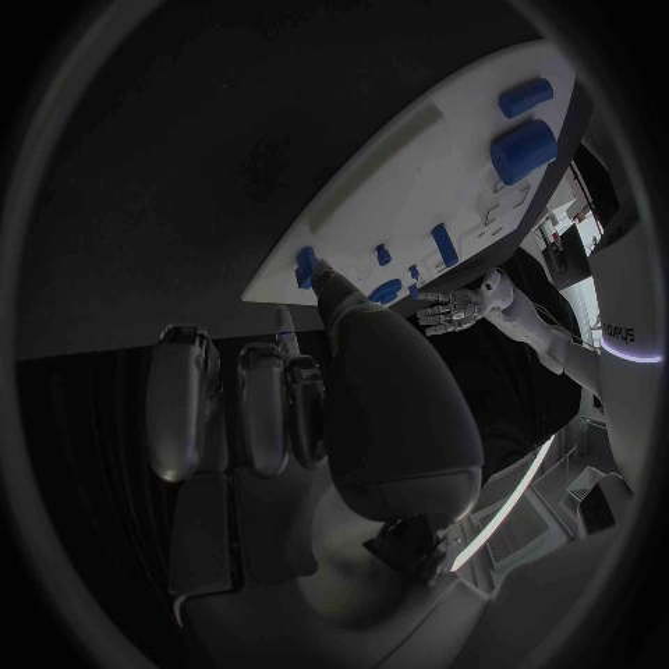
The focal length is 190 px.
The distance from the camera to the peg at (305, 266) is 15.8 cm.
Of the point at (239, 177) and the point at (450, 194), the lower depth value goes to the point at (239, 177).
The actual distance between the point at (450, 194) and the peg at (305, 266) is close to 14.3 cm.
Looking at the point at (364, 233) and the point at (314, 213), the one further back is the point at (364, 233).
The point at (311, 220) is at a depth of 12.9 cm.
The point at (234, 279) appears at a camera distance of 17.1 cm.
